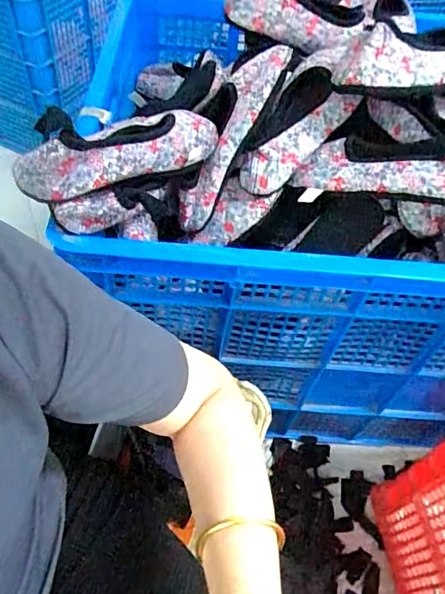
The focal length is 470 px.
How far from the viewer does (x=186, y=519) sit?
520mm

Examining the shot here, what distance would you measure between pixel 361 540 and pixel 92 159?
0.782 m

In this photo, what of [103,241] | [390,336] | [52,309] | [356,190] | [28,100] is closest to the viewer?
[52,309]

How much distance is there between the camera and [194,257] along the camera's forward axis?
50.5 centimetres

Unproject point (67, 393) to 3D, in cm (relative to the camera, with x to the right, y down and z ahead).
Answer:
(-9.3, 5.8, 27.4)

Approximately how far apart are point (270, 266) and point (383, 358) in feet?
0.974

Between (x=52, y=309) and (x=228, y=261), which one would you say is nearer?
(x=52, y=309)

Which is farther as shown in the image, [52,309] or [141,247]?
[141,247]

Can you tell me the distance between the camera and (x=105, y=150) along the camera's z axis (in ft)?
1.554

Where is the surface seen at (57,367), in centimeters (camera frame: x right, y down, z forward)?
(-9.4, 4.0, 25.9)

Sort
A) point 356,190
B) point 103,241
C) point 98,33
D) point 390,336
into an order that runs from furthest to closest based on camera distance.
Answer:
point 98,33 > point 390,336 > point 356,190 > point 103,241

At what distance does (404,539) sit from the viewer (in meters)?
0.796

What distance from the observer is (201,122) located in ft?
1.890

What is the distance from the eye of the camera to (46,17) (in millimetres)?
1114

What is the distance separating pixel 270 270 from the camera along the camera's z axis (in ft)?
1.677

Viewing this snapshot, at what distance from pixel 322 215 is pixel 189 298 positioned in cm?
20.5

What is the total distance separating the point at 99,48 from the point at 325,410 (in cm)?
94.6

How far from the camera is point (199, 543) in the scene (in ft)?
1.013

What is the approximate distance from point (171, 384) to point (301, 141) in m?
0.403

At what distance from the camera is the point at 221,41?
0.925 meters

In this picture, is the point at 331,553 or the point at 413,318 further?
the point at 331,553

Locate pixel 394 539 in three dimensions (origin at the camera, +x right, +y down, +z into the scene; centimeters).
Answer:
(30.3, 42.8, 81.9)

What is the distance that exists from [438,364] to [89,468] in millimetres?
519
